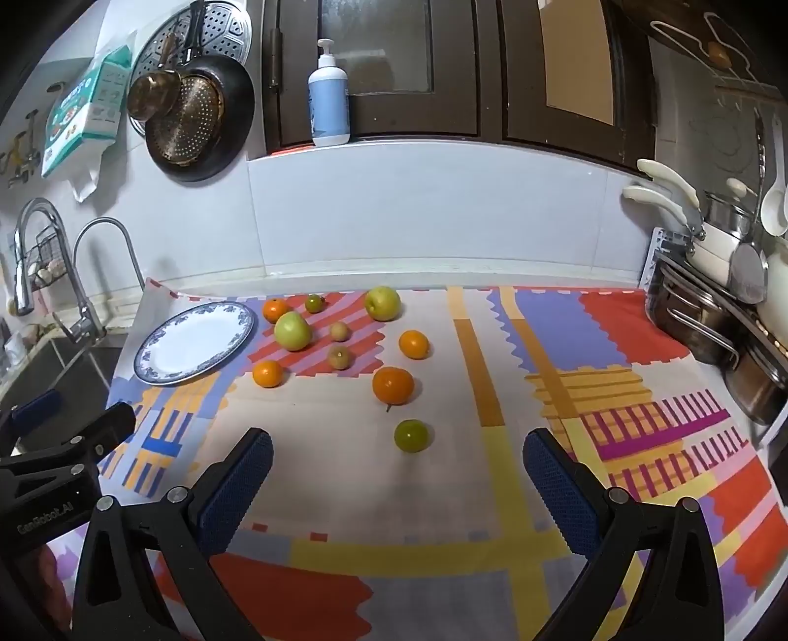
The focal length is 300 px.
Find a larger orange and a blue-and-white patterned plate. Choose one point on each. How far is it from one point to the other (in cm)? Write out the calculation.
Larger orange: pixel (392, 383), depth ≈ 28.8 cm
Blue-and-white patterned plate: pixel (203, 335), depth ≈ 41.9 cm
Gap across the image ≈ 31.3 cm
Depth gap = 41.9 - 28.8 = 13.1 cm
Distance = √(gap across the image² + depth gap²) = √(31.3² + 13.1²) = 33.9 cm
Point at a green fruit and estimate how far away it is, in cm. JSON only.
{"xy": [291, 330], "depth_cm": 36.0}
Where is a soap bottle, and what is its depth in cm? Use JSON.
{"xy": [329, 119], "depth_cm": 35.4}
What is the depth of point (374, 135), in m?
0.42
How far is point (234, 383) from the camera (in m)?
0.33
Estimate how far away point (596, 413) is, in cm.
27.4
